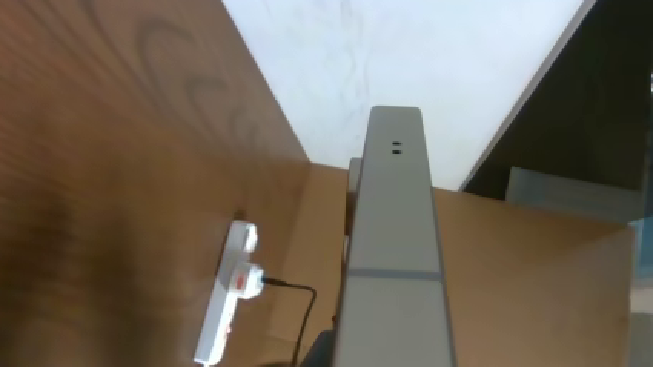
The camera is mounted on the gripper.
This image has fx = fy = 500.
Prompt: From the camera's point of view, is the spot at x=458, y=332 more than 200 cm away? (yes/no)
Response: no

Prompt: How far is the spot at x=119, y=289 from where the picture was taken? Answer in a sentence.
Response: From the look of it, the spot at x=119, y=289 is 48.5 cm from the camera.

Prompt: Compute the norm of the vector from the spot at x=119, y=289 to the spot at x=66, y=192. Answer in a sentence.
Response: In the real scene, the spot at x=119, y=289 and the spot at x=66, y=192 are separated by 13.7 cm, point to point.

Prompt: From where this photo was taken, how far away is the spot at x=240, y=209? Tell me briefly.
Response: The spot at x=240, y=209 is at a depth of 78.2 cm.

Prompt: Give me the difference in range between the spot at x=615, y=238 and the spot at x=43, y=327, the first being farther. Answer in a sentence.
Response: The spot at x=615, y=238 is more remote from the camera than the spot at x=43, y=327 by 65.6 cm.

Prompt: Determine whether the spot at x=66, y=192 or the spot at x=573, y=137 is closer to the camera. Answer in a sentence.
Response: In the depth comparison of the spot at x=66, y=192 and the spot at x=573, y=137, the closer one is the spot at x=66, y=192.

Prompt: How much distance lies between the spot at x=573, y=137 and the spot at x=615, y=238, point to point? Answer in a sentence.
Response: The real-world distance between the spot at x=573, y=137 and the spot at x=615, y=238 is approximately 26.3 cm.

